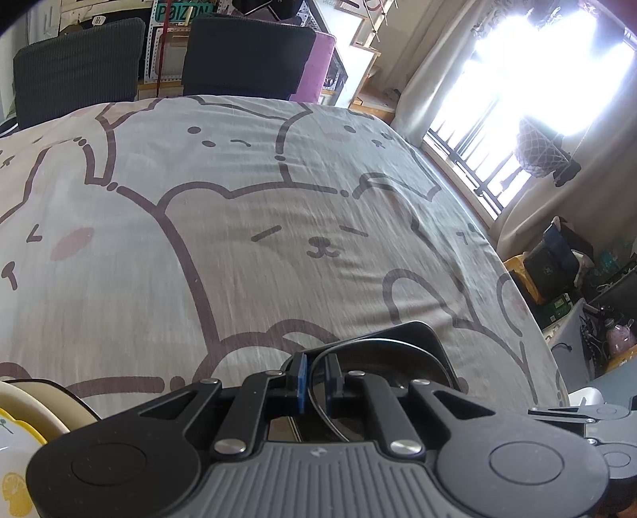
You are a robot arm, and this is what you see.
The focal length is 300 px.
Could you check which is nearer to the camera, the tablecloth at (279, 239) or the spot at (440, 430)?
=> the spot at (440, 430)
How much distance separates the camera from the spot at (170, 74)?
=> around 130.2 cm
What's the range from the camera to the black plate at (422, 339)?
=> around 22.0 cm
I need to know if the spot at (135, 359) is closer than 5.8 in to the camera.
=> no
